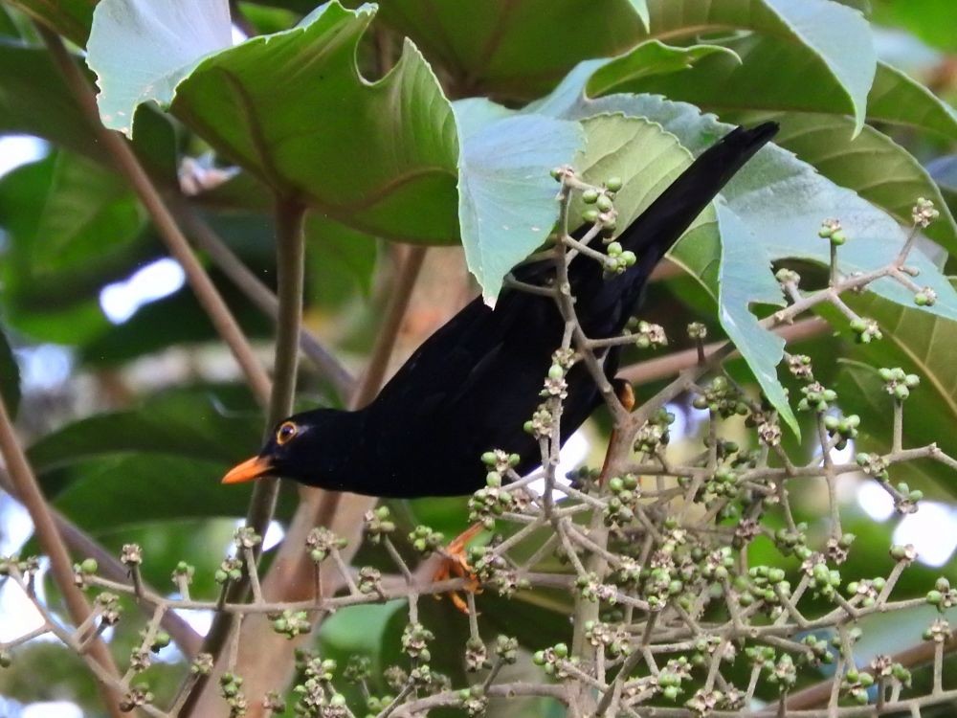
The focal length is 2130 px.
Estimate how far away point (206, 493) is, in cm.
84.9
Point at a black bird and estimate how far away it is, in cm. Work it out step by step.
Pixel: (491, 368)
Edge pixels: (227, 482), (774, 130)
Size in the image = sqrt((774 - 227)**2 + (482 - 130)**2) = 650 px
Actual size ~ 23.0 cm
Depth = focal length * actual size / size in the image = 2130 * 23.0 / 650 = 75.4 cm
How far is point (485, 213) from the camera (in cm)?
56.8
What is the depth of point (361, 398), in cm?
78.6
